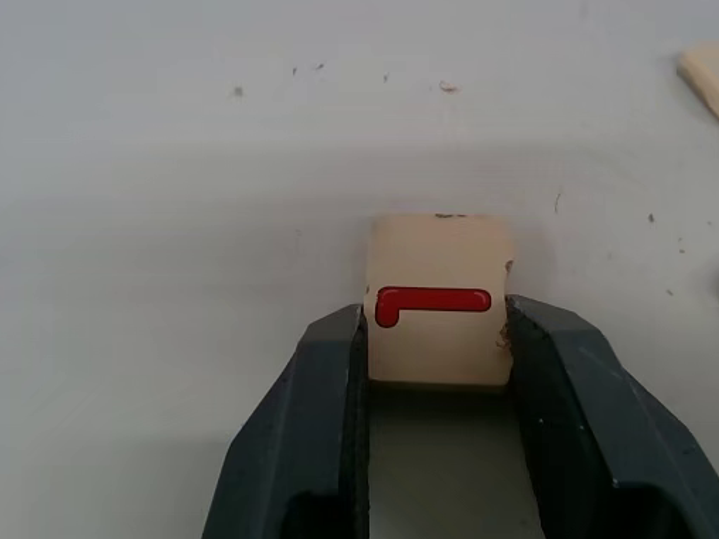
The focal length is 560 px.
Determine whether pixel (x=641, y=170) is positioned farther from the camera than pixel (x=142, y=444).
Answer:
Yes.
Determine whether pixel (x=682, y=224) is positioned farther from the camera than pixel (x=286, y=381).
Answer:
Yes.
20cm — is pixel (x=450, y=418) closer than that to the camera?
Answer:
Yes.
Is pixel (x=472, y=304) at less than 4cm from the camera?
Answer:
No.
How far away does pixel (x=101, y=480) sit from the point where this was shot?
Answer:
9.3cm.
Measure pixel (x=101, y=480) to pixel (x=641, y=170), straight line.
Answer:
12.2cm.
